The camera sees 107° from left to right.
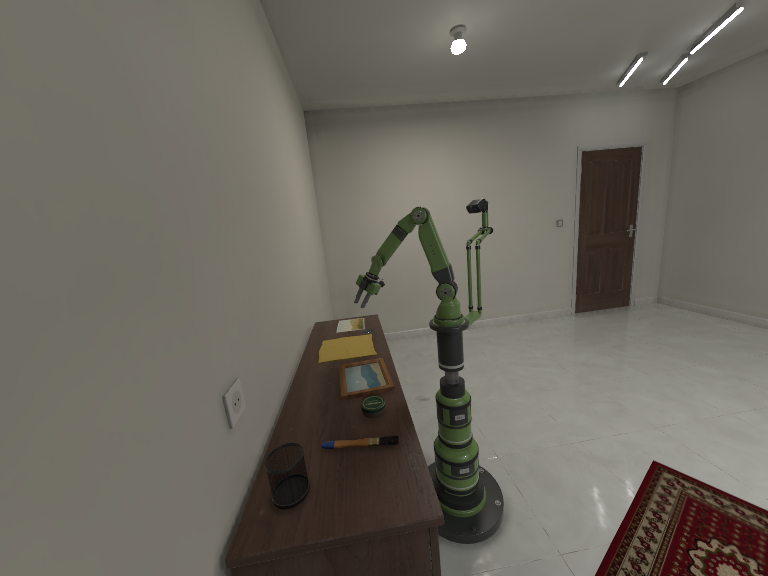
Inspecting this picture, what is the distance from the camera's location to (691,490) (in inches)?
53.48

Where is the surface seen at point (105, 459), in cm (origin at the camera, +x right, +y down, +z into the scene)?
(-33.5, 20.6, 34.4)

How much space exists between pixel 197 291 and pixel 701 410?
2869 mm

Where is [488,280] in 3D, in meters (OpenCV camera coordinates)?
(1.287, -0.092, 3.522)

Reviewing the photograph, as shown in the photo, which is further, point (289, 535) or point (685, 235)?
point (685, 235)

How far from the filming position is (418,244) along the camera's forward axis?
10.935 ft

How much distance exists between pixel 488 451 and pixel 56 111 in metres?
2.075

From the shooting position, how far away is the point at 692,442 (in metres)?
1.627

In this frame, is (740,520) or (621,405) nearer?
(740,520)

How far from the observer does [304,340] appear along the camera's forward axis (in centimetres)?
158.8

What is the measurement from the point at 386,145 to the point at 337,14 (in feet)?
4.737

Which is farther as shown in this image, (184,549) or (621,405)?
(621,405)

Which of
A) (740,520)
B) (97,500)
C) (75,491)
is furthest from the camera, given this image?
(740,520)

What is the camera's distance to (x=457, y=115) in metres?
3.103

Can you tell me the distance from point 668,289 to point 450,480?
166.23 inches

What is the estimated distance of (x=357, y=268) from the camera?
330.6 centimetres

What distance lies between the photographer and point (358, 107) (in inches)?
117.09

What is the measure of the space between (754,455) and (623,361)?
105.4cm

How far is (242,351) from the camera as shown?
767mm

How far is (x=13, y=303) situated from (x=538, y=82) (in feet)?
12.366

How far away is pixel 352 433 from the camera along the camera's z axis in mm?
823

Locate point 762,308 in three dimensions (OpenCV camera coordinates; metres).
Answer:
(3.780, 0.205, 2.857)

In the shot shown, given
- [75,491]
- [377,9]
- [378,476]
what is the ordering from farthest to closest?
[377,9] > [378,476] > [75,491]
